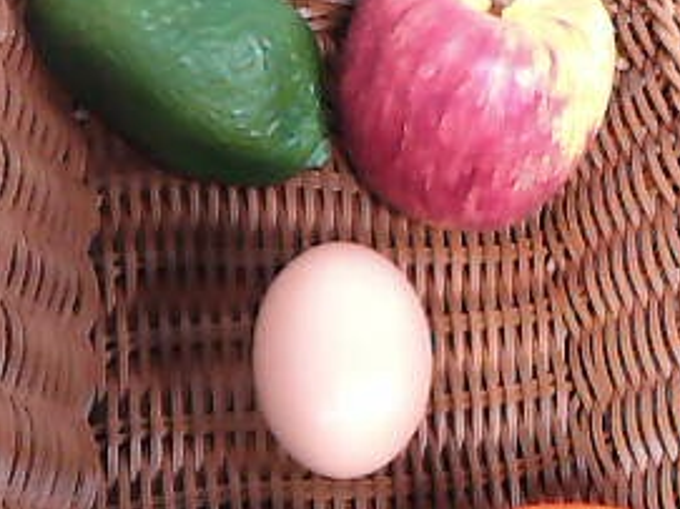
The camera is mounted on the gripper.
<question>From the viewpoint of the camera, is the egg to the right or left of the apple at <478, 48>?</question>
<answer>left</answer>
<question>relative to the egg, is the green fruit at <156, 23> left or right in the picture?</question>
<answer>left</answer>
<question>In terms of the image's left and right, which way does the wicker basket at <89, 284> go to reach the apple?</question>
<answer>right</answer>
